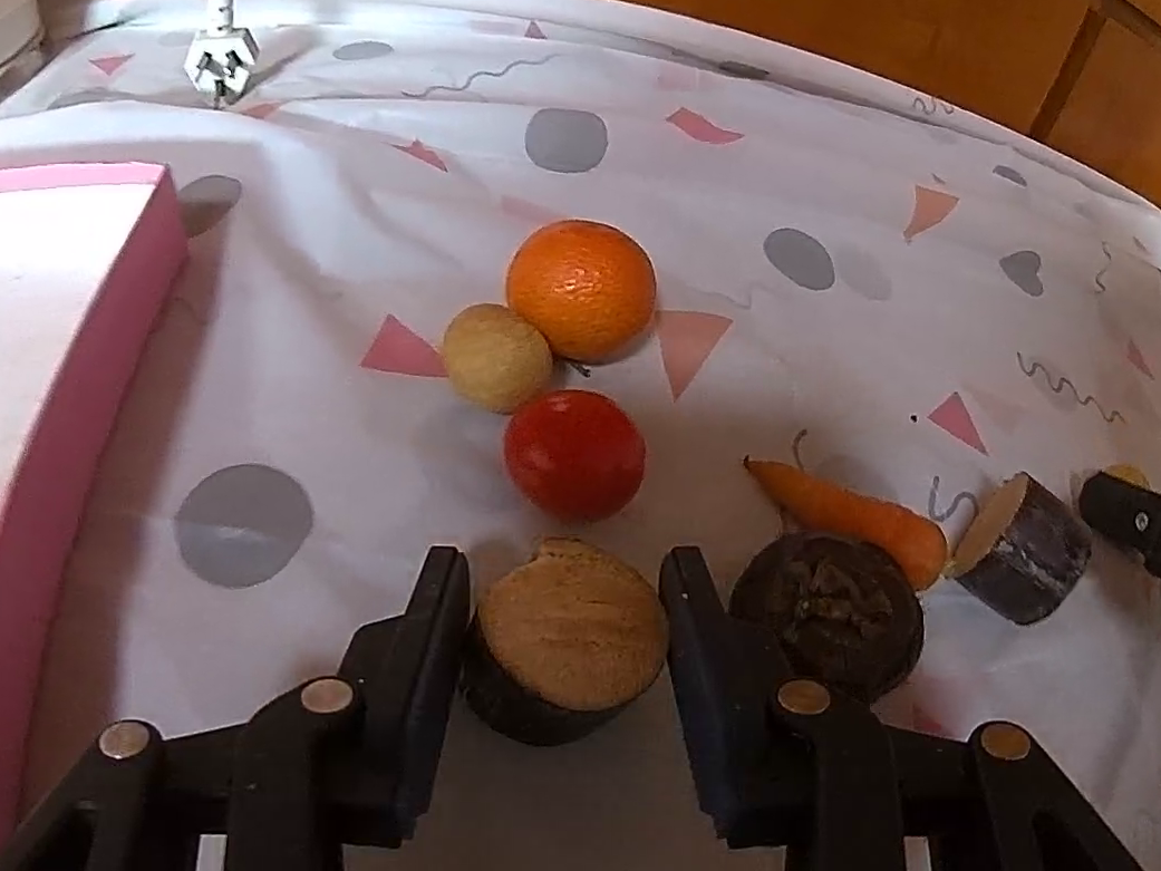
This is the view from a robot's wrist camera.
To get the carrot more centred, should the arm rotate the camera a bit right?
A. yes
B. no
A. yes
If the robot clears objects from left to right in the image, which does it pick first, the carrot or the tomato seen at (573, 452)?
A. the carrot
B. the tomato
B. the tomato
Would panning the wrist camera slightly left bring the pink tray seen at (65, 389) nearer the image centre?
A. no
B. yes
B. yes
